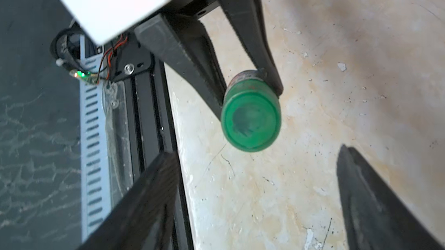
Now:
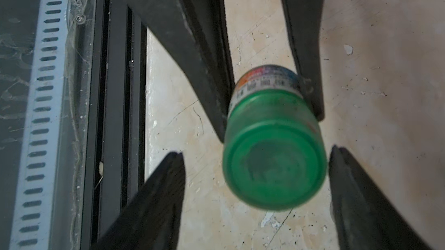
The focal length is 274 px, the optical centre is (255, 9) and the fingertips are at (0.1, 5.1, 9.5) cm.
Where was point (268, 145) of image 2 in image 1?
[242, 108]
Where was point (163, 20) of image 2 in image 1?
[173, 56]
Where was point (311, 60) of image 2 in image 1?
[261, 55]
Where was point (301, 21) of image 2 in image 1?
[247, 36]
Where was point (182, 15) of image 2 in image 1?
[183, 51]
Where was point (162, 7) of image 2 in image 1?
[171, 49]
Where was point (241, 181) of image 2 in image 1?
[238, 140]
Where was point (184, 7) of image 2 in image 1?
[184, 47]
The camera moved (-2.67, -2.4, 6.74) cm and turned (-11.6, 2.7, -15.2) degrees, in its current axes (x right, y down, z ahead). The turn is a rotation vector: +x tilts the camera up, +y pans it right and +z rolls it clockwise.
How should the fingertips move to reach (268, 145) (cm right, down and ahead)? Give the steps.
In image 1: (242, 108)
Lens distortion: small
With the camera's turn undone = (242, 108) rotated by (11.6, -2.7, 15.2) degrees = (213, 42)
Disparity in y = 42 - 145 = -103 px
Pixels from centre = 42 - 9 = 33 px
Depth = (focal length * move down - pixels from centre * move ahead) / disparity = (274 * (-2.4) - 33 * 6.74) / (-103) = (-657.6 - 222.42) / (-103) = -880.02 / (-103) = 8.5 cm
Right of the camera ≈ 0.4 cm
Down from the camera ≈ 4.0 cm
Offset = (right, down, depth) - fingertips = (0.4, 4.0, 8.5) - (0.1, 5.1, 9.5) = (0.3, -1.1, -1.0) cm
Would closing now pinch that exact spot? maybe
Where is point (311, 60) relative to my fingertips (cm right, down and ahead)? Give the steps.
In image 1: (261, 55)
Lens distortion: small
With the camera's turn undone = (261, 55) rotated by (11.6, -2.7, 15.2) degrees = (243, -2)
Disparity in x = 243 - 311 = -68 px
Pixels from centre = 243 - 255 = -12 px
Depth = (focal length * move right - pixels from centre * move ahead) / disparity = (274 * (-2.67) - (-12) * 6.74) / (-68) = (-731.58 - (-80.88)) / (-68) = -650.7 / (-68) = 9.6 cm
Right of the camera = (x - centre x) * depth / focal length = (311 - 255) * 9.6 / 274 = 2.0 cm
Down from the camera = (y - centre y) * depth / focal length = (60 - 9) * 9.6 / 274 = 1.8 cm
Offset = (right, down, depth) - fingertips = (2.0, 1.8, 9.6) - (0.1, 5.1, 9.5) = (1.9, -3.3, 0.1) cm
Would closing now pinch that exact spot? no
